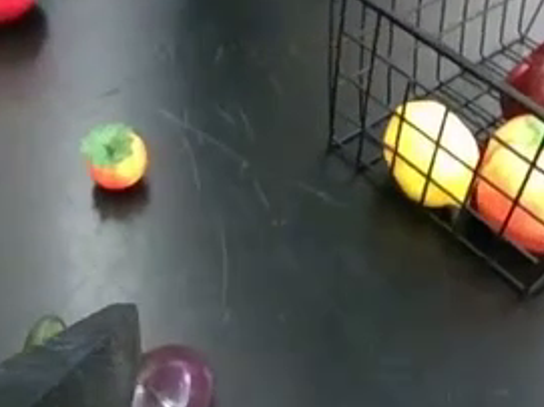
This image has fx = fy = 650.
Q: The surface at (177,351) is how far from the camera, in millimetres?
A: 286 millimetres
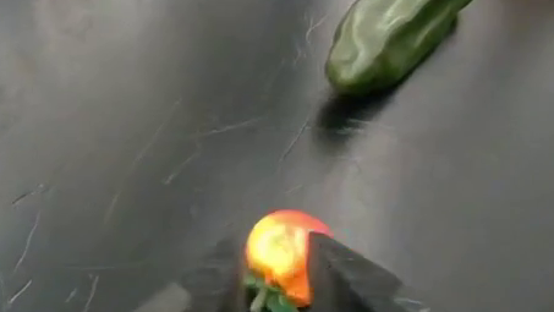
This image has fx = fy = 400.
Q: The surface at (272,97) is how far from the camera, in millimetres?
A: 202 millimetres
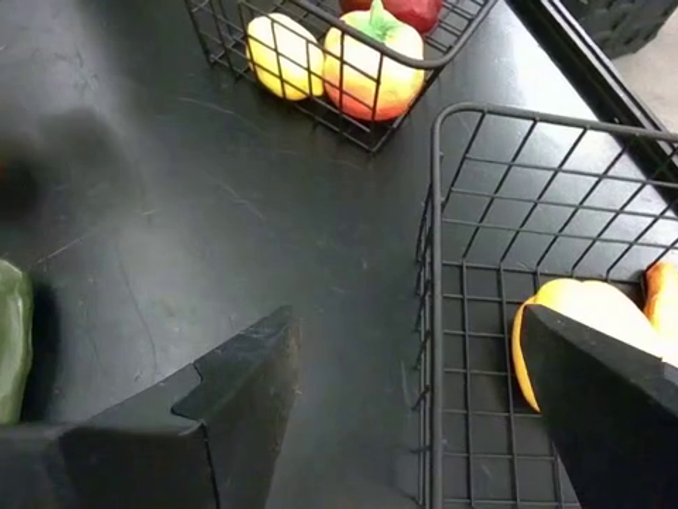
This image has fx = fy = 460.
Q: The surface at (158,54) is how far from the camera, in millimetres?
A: 386 millimetres
